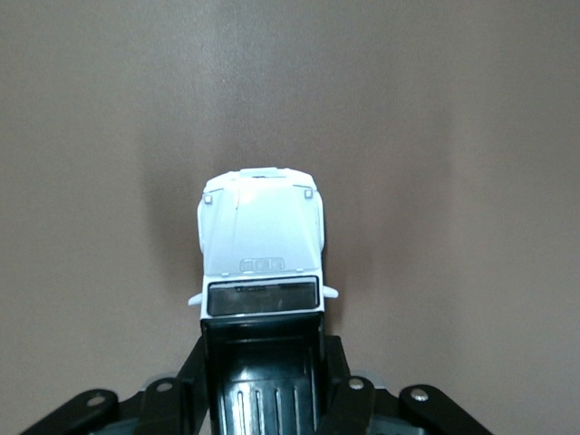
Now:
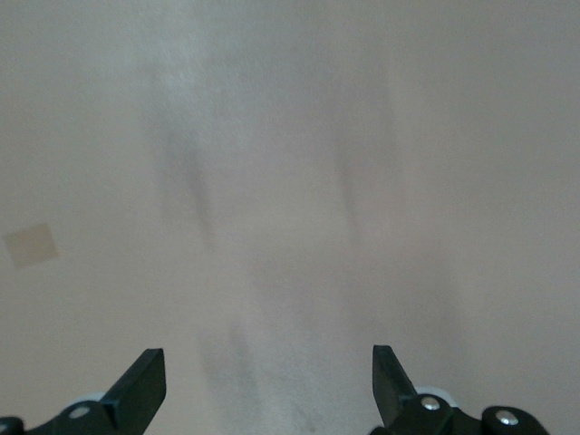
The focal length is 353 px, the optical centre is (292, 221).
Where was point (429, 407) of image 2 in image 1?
on the gripper
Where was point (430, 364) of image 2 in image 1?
[401, 236]
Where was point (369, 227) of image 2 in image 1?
[350, 14]
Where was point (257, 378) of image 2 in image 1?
[149, 207]
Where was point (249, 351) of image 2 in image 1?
[143, 164]
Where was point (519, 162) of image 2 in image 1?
out of view
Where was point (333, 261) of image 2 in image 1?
[289, 53]
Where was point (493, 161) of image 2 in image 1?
out of view
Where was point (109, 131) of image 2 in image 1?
out of view
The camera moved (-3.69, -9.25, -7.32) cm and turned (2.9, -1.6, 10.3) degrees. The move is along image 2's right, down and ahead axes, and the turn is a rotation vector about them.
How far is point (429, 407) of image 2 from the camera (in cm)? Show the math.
Same point in image 1: it moves with the camera, so can't triangulate
Estimated depth ≈ 10.1 cm
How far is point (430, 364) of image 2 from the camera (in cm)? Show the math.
Same point in image 1: (401, 236)
Lens distortion: small
Corrected for the turn = (401, 236) rotated by (-2.9, 1.6, -10.3) degrees = (415, 233)
Parallax in y = 233 − 364 = -131 px
Pixels from centre = 233 − 221 = 12 px
Depth = (focal length × move down − pixels from centre × move ahead) ÷ parallax = (353 × (-9.25) − 12 × (-7.32)) ÷ (-131) = (-3265.25 − (-87.84)) ÷ (-131) = -3177.41 ÷ (-131) = 24.3 cm
